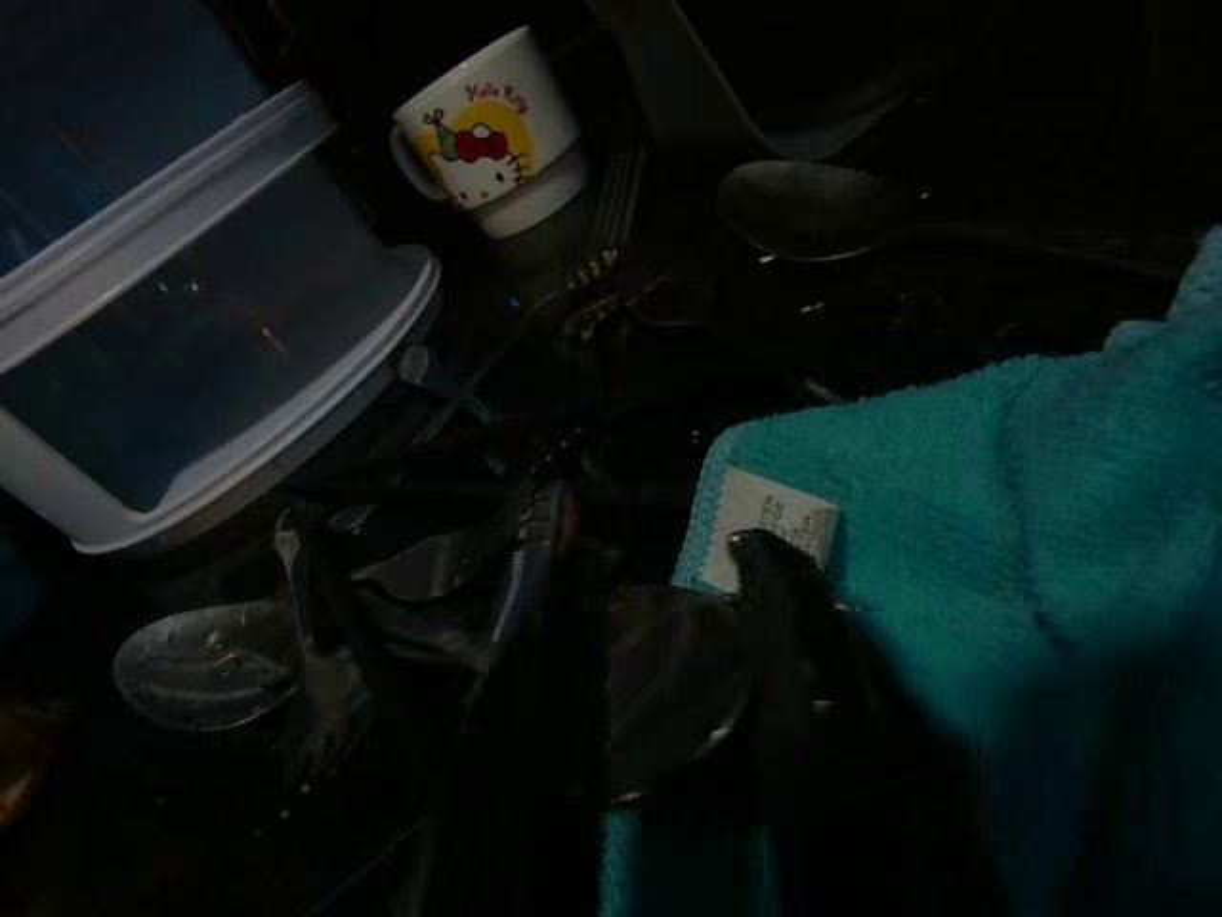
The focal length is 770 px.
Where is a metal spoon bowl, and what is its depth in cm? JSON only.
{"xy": [812, 205], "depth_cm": 24.1}
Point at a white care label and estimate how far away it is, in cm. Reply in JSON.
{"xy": [747, 501], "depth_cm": 14.0}
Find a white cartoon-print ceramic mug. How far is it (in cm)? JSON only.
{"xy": [485, 136], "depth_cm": 39.8}
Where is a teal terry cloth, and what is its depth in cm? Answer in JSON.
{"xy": [1012, 614], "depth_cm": 8.9}
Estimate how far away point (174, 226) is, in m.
0.298
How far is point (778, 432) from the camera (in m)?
0.142
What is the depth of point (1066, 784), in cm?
8.4
